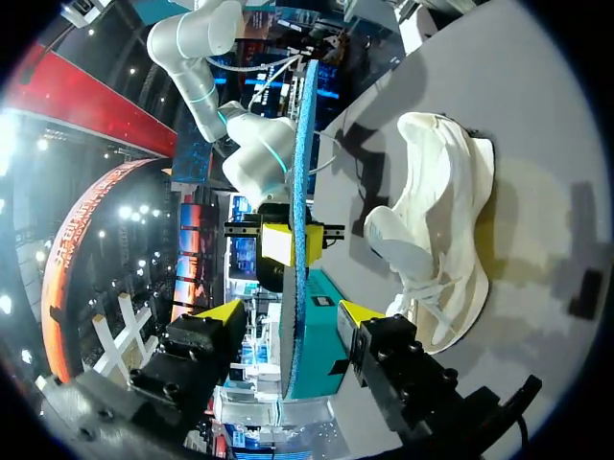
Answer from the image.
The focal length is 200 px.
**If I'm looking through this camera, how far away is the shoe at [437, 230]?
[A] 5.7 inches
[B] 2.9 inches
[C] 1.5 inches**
[A] 5.7 inches

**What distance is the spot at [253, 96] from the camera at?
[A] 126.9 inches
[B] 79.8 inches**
[B] 79.8 inches

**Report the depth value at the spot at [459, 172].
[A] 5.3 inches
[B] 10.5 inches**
[A] 5.3 inches

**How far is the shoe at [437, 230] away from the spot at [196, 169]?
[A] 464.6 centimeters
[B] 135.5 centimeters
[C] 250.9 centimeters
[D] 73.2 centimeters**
[C] 250.9 centimeters

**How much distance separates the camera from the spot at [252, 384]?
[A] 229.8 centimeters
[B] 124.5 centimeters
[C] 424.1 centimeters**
[C] 424.1 centimeters

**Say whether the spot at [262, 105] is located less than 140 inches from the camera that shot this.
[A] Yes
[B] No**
[A] Yes

